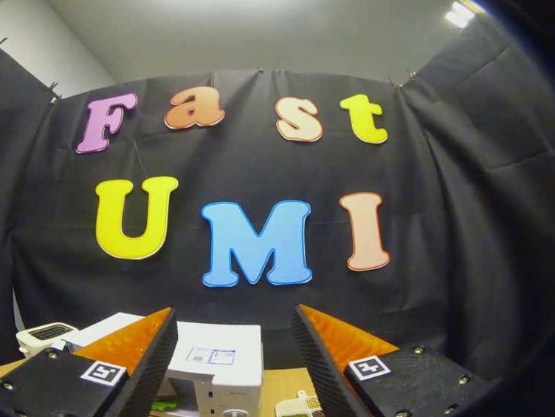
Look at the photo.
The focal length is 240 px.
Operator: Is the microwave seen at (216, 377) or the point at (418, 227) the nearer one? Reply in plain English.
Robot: Between the microwave seen at (216, 377) and the point at (418, 227), the one that comes first in depth is the microwave seen at (216, 377).
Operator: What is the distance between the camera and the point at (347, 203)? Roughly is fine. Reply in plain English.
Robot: The distance between the lens and the point at (347, 203) is 0.79 meters.
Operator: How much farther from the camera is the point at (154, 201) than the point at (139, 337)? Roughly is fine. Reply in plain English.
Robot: Compared with the point at (139, 337), the point at (154, 201) is farther from the lens by 0.59 meters.
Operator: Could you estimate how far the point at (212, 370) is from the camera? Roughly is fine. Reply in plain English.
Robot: The estimated depth of the point at (212, 370) from the camera is 0.30 meters.
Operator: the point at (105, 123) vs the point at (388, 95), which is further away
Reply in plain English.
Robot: When the point at (105, 123) and the point at (388, 95) are compared by camera distance, the farther is the point at (388, 95).
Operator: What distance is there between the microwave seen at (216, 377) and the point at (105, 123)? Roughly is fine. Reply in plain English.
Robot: Measured in 3D, the distance from the microwave seen at (216, 377) to the point at (105, 123) is 1.01 meters.
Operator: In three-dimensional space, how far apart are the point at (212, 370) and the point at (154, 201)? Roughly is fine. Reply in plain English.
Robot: A straight line from the point at (212, 370) to the point at (154, 201) would be 0.59 meters long.
